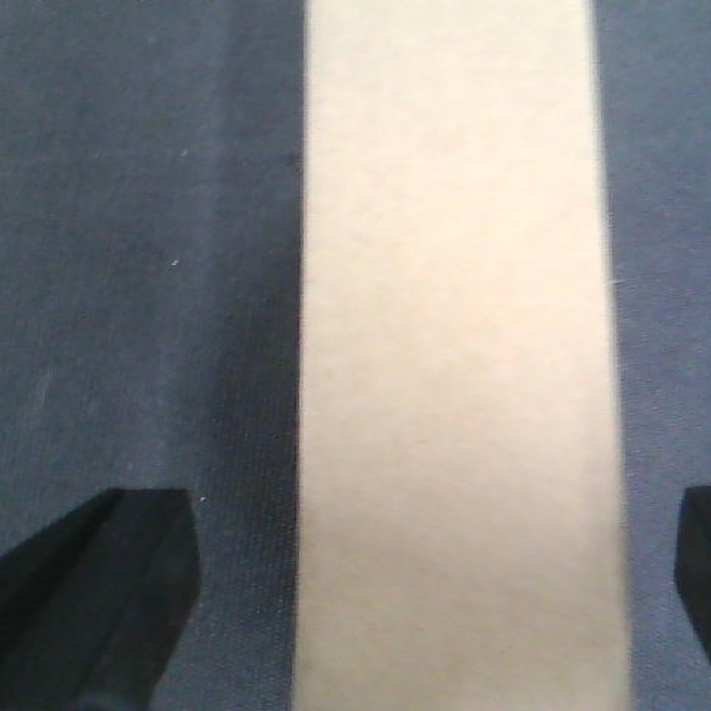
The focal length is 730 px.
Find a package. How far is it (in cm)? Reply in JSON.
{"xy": [456, 357], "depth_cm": 12.4}
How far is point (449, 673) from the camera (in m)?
0.11
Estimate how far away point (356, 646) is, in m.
0.12
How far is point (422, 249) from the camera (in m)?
0.13
